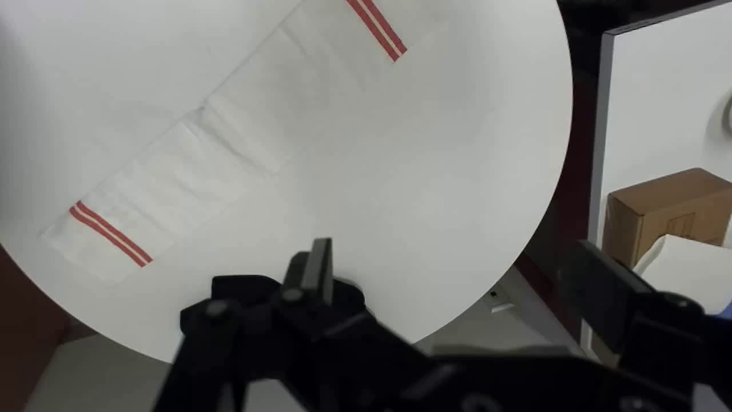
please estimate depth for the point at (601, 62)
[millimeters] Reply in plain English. Maybe 656mm.
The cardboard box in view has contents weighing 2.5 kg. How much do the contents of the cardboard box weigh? The contents of the cardboard box weigh 2.5 kg.
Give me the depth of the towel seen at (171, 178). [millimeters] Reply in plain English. Depth: 622mm.
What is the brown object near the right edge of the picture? A cardboard box
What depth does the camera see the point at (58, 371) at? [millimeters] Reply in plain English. 1221mm, roughly.
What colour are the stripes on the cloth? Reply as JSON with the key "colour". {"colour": "red"}
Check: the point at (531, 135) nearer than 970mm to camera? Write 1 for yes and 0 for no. 1
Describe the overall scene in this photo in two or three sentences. A round white table fills much of the view, with a white cloth that has red stripes near its ends lying across it. Dark, blurry gripper parts show along the bottom edge. To the right, beyond the table, are a brown cardboard box and some white surfaces.
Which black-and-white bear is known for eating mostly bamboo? The giant panda is the bear known for eating mostly bamboo.
